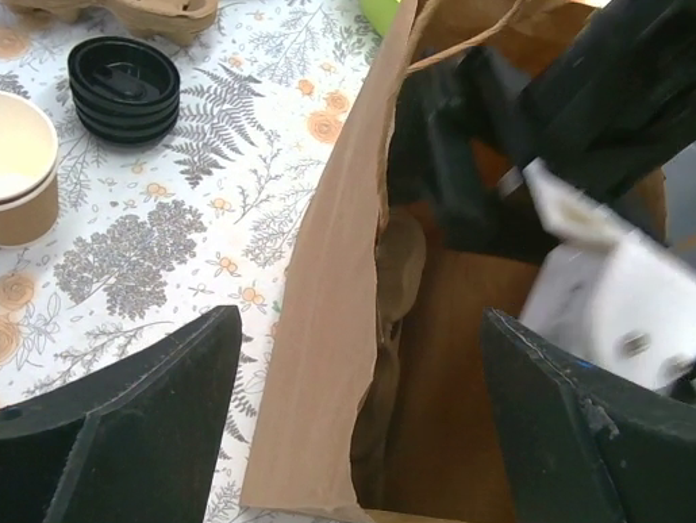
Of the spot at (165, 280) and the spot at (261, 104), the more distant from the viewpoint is the spot at (261, 104).
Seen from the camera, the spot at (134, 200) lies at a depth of 48 cm.
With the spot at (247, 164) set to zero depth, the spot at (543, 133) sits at -36 cm.
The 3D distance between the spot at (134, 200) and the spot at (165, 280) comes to 8 cm.
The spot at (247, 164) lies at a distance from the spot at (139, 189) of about 11 cm.
